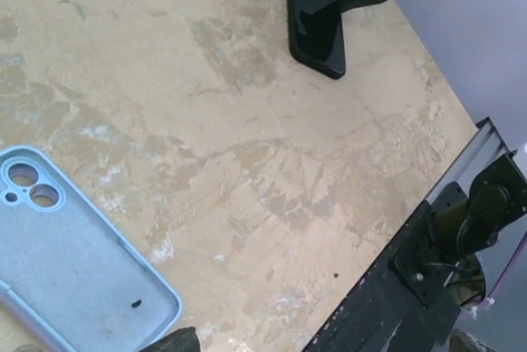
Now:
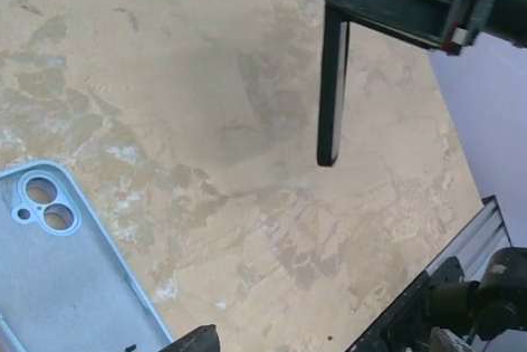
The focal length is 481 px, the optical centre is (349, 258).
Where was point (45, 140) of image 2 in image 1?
[19, 131]
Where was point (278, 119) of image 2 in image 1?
[242, 77]
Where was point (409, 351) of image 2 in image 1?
[420, 276]
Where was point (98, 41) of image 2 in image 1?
[50, 34]
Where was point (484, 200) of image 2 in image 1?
[478, 124]
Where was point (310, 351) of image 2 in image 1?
[318, 289]
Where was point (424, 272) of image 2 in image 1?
[425, 201]
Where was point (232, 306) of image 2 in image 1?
[231, 257]
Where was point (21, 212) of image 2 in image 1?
[9, 196]
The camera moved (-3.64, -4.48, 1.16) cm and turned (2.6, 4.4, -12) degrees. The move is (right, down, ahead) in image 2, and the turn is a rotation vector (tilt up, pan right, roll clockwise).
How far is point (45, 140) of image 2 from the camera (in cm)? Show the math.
Match in image 1: (19, 131)
Lens distortion: small
Without the rotation = (19, 131) rotated by (-2.6, -4.4, 12) degrees = (1, 75)
Shift in y = 75 - 140 = -65 px
Pixels from centre = 75 - 258 = -183 px
Depth = (focal length * move down - pixels from centre * move ahead) / shift = (481 * (-4.48) - (-183) * 1.16) / (-65) = (-2154.88 - (-212.28)) / (-65) = -1942.6 / (-65) = 29.9 cm
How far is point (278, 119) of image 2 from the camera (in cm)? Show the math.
Match in image 1: (242, 77)
Lens distortion: small
Without the rotation = (242, 77) rotated by (-2.6, -4.4, 12) degrees = (243, 77)
Shift in y = 77 - 119 = -42 px
Pixels from centre = 77 - 258 = -181 px
Depth = (focal length * move down - pixels from centre * move ahead) / shift = (481 * (-4.48) - (-181) * 1.16) / (-42) = (-2154.88 - (-209.96)) / (-42) = -1944.92 / (-42) = 46.3 cm
